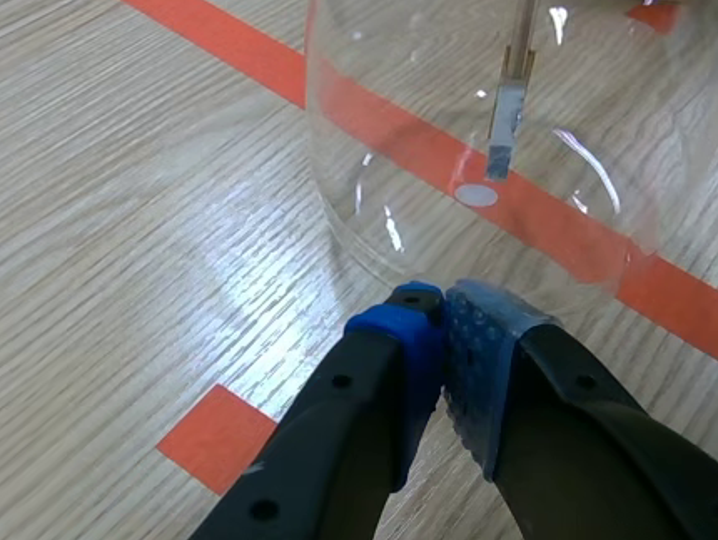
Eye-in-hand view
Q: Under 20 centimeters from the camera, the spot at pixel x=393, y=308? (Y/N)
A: Y
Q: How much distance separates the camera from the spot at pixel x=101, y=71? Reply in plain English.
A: 22.1 centimeters or so.
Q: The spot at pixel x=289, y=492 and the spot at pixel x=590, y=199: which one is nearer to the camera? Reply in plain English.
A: The spot at pixel x=289, y=492 is in front.
